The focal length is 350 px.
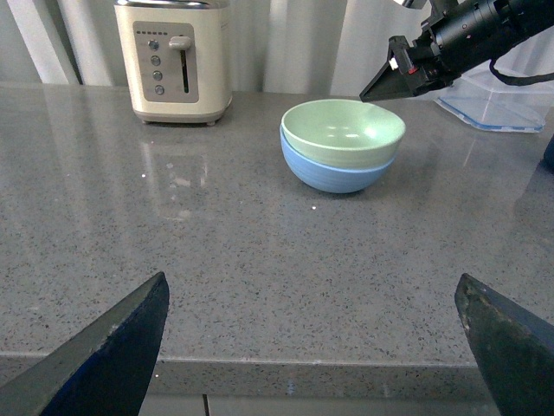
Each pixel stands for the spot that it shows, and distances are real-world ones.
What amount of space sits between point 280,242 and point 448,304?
0.490ft

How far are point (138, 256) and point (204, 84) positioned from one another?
1.067 ft

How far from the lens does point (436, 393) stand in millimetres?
232

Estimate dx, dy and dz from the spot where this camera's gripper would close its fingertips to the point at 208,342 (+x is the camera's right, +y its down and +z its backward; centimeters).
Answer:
(-5.5, 6.5, -12.8)

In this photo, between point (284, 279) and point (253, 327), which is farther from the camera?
point (284, 279)

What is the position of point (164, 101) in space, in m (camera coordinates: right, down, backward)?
(-0.174, -0.173, -0.535)

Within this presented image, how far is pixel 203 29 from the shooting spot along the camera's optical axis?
1.598 ft

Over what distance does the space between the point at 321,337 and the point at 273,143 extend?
1.151ft

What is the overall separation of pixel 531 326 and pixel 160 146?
1.647 ft

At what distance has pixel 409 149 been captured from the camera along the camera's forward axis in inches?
21.19

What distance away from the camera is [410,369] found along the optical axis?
223 millimetres

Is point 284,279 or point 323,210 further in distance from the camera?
point 323,210

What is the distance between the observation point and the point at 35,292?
259 mm

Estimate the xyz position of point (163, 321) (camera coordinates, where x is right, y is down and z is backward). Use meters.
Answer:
(-0.032, 0.030, -0.097)

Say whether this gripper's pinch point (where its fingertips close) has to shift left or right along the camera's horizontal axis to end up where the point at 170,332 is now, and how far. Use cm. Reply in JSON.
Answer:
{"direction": "left", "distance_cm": 8.1}

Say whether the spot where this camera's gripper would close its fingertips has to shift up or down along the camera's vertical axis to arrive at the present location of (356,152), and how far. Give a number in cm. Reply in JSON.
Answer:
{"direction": "up", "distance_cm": 8.3}

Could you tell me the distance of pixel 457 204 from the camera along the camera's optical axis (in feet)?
1.320

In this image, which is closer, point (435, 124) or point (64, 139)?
point (64, 139)

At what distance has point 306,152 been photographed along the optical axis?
0.358 m

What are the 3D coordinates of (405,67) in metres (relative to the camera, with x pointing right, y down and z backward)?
(0.132, -0.150, -0.353)

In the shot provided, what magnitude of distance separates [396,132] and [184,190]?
0.828 feet

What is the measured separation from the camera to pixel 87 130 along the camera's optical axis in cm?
55.0

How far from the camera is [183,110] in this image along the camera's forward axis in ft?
1.782

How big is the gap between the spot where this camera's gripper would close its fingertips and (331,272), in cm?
19.7

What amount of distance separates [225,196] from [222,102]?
24.5 centimetres

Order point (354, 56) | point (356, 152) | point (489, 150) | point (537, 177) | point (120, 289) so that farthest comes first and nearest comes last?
point (354, 56) > point (489, 150) > point (537, 177) > point (356, 152) > point (120, 289)

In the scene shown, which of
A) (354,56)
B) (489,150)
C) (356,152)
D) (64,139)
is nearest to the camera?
(356,152)
